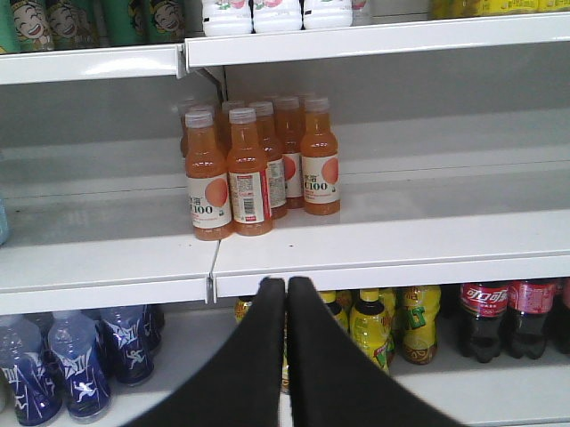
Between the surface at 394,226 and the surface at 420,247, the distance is 7.9cm.
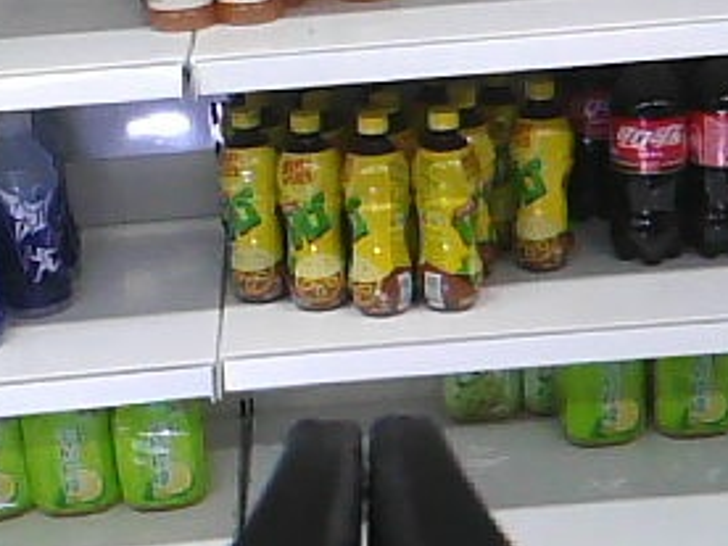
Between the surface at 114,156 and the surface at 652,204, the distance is 62.4cm.
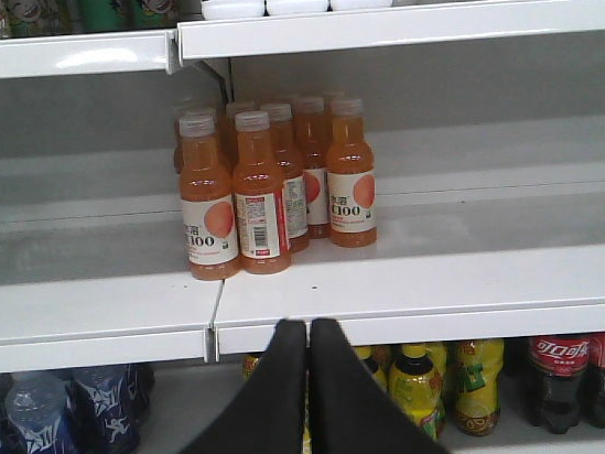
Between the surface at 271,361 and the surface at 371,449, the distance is 2.9cm.
